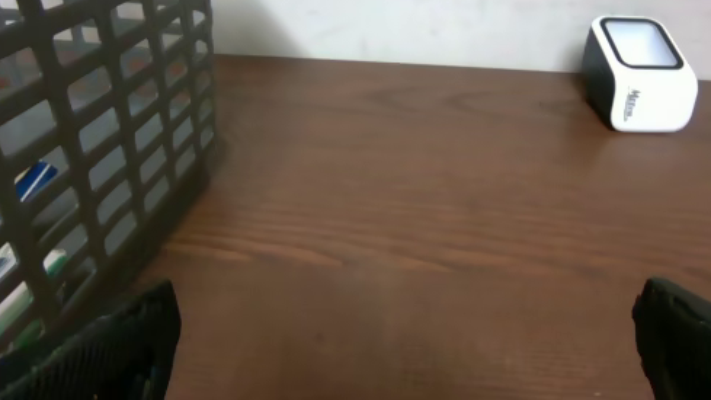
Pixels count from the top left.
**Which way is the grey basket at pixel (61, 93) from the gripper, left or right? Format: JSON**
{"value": "left"}

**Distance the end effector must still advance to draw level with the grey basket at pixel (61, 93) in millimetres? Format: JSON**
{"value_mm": 112}

